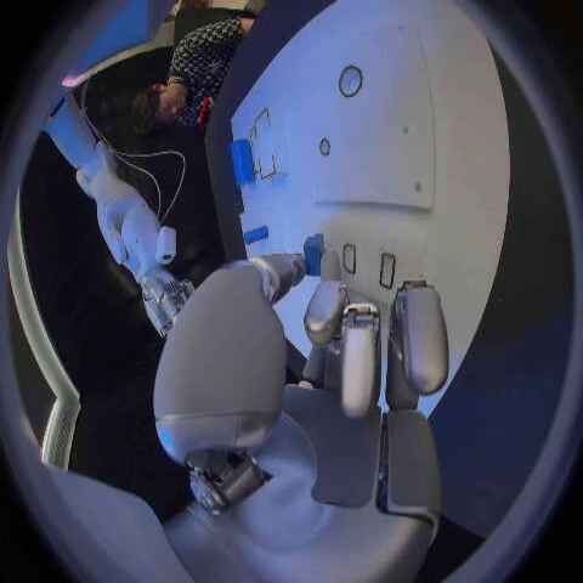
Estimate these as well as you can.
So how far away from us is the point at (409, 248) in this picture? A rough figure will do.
10cm.

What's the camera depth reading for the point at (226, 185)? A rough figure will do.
39cm.

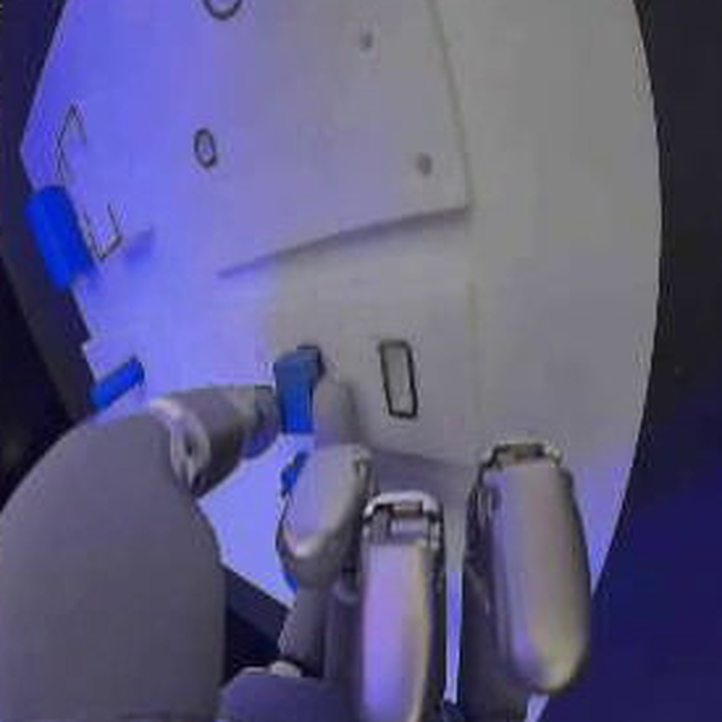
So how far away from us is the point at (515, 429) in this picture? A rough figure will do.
12cm.

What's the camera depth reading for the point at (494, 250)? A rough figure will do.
10cm.

